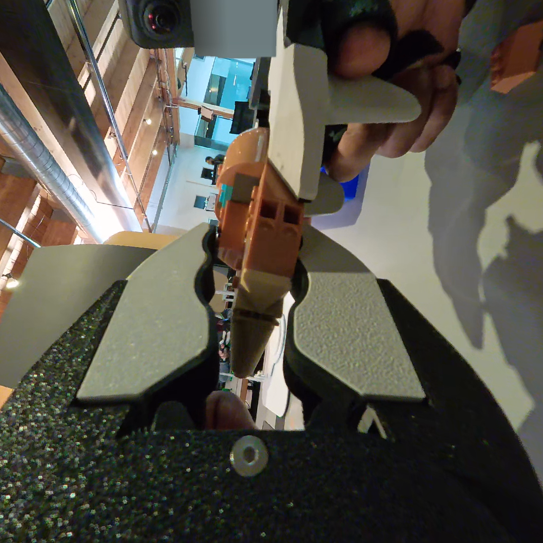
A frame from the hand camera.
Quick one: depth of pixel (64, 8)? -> 328.8 centimeters.
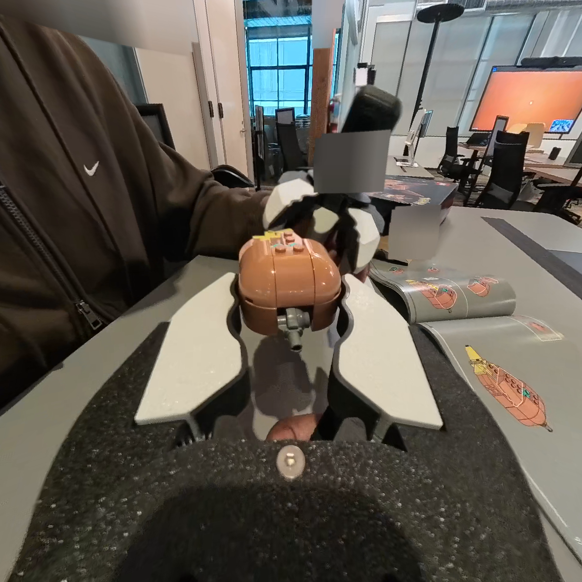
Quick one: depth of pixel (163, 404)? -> 6.4 centimeters.
